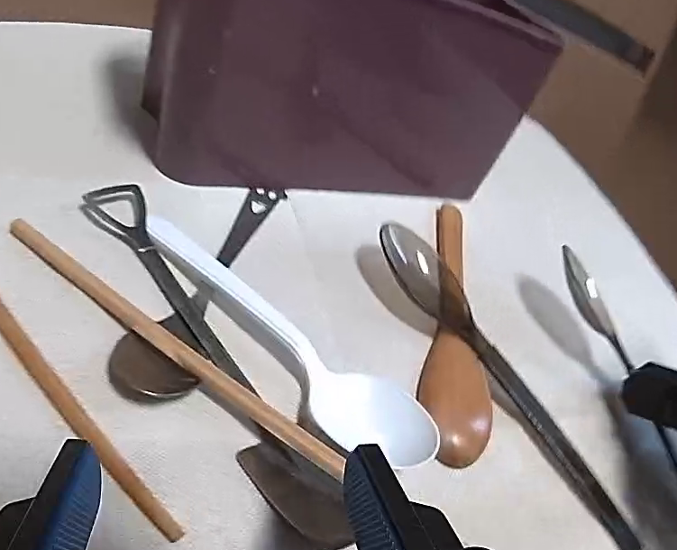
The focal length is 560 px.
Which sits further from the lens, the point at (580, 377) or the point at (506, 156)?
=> The point at (506, 156) is further away.
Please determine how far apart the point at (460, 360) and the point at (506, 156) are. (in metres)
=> I get 0.222 m.
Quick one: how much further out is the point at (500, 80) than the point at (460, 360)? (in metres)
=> It's 0.040 m deeper.
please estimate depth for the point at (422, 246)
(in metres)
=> Looks like 0.227 m.
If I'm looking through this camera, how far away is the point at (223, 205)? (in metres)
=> Around 0.228 m.
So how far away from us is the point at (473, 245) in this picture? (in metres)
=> Close to 0.280 m.
